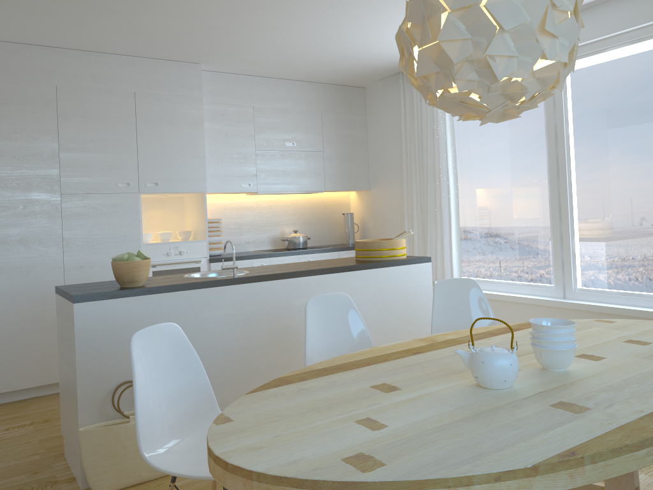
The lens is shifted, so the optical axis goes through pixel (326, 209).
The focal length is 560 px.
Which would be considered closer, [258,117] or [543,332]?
[543,332]

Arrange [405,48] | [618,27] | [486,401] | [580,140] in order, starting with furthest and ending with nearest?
[580,140], [618,27], [405,48], [486,401]

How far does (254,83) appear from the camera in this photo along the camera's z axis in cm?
559

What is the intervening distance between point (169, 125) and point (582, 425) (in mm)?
4218

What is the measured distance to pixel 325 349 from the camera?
2.68m

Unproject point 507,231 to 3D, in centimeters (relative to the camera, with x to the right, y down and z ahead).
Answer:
(157, 20, 489)

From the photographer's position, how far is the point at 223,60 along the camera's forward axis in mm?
5003

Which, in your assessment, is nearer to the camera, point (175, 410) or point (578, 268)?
point (175, 410)

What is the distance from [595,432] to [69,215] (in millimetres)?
4096

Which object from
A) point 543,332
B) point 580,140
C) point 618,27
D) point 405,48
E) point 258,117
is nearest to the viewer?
point 543,332

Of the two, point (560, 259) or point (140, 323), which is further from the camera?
point (560, 259)

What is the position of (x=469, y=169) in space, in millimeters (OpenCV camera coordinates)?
(1325, -370, 5224)

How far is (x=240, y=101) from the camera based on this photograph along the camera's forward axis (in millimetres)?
5498

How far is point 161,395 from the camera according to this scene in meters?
2.07

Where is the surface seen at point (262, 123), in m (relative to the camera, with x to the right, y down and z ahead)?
(-0.64, -0.86, 5.62)

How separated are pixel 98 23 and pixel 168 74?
98 cm

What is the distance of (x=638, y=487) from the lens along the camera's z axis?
7.31ft

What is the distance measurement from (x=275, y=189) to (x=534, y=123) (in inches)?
98.4

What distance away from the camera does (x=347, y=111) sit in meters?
6.21

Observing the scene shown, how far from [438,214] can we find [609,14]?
7.10 ft

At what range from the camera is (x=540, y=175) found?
4.60 meters

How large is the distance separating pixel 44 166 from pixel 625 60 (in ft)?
14.3

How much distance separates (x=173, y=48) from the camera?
4603 mm
